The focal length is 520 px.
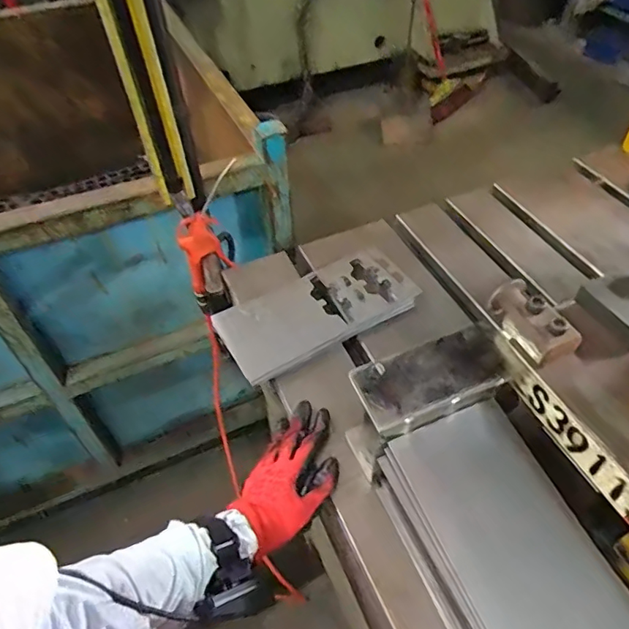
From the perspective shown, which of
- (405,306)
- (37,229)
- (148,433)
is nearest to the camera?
(405,306)

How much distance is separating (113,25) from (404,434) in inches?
21.42

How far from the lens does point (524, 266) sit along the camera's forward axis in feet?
2.88

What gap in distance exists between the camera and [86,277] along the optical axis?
108.1 cm

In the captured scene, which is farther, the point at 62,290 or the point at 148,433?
the point at 148,433

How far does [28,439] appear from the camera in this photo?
1.31m

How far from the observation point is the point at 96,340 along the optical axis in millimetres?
1272

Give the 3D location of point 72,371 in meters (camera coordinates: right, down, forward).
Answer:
(-0.557, 0.132, 1.194)

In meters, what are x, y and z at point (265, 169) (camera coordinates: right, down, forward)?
(-0.092, -0.275, 0.986)

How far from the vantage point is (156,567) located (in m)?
0.45

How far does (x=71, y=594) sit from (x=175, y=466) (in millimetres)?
1357

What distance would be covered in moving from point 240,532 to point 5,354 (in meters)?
0.81

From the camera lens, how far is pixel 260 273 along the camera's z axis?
2.650 ft

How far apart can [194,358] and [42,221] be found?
601mm

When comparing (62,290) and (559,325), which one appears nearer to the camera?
(559,325)

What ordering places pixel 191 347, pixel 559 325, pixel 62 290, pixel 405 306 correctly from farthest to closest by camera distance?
pixel 191 347
pixel 62 290
pixel 405 306
pixel 559 325

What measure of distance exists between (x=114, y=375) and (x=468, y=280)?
84.8cm

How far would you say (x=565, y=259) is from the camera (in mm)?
849

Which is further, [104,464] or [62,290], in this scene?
[104,464]

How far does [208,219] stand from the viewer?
2.607ft

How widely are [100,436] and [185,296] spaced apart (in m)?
0.54

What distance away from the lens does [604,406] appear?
0.48m

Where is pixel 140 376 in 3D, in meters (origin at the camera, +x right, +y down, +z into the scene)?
(-0.457, 0.162, 1.360)
